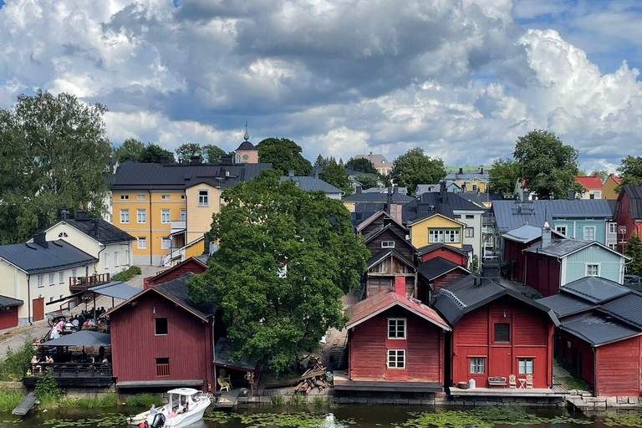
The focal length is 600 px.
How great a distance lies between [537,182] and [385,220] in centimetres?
3115

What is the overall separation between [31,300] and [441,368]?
2495cm

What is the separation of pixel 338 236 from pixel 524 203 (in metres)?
33.0

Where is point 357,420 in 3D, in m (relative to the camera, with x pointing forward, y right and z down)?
(23.67, 1.44, 8.17)

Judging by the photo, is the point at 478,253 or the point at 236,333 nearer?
the point at 236,333

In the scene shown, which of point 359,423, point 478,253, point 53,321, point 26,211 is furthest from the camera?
point 478,253

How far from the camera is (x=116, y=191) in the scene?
53.6 m

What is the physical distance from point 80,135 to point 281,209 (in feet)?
91.8

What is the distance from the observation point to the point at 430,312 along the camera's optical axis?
1046 inches

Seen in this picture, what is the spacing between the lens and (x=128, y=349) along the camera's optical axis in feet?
84.8

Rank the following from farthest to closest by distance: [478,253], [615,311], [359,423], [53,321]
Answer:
1. [478,253]
2. [53,321]
3. [615,311]
4. [359,423]

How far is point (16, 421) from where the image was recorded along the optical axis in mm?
23625

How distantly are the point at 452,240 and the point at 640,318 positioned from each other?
25.6 metres

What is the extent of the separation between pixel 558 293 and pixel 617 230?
24213 mm

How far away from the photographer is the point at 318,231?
92.2ft

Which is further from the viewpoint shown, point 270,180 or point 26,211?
point 26,211

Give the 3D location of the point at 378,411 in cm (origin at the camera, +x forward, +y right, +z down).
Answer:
(2469, 237, 818)

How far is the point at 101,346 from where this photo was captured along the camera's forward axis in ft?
90.9

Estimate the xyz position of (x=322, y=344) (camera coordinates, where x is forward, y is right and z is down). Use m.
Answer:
(31.77, 0.07, 6.96)

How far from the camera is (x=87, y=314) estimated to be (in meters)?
33.3

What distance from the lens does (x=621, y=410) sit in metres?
24.2

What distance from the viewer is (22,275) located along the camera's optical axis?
3569 cm

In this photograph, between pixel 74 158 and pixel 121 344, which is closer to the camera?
pixel 121 344
